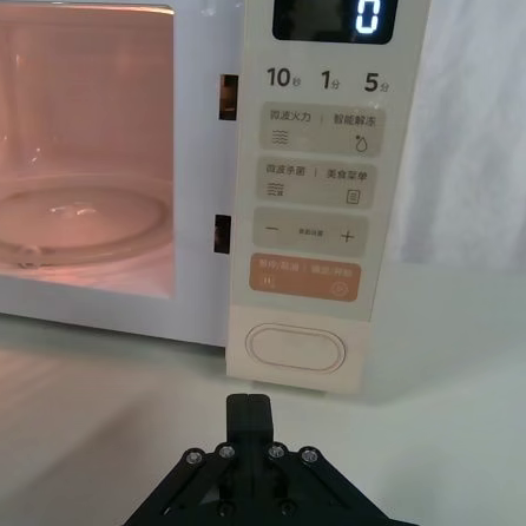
What is the length of the cream pill-shaped button at its widest or tallest, whichever is longer, in cm?

Approximately 5.8 centimetres

Could you tell me how far apart the cream pill-shaped button at (295,347) and the panel display at (334,13) really are, in cm?

Approximately 17.3 centimetres

Order the panel display and the cream pill-shaped button by distance to the camera: which is closest?

The panel display

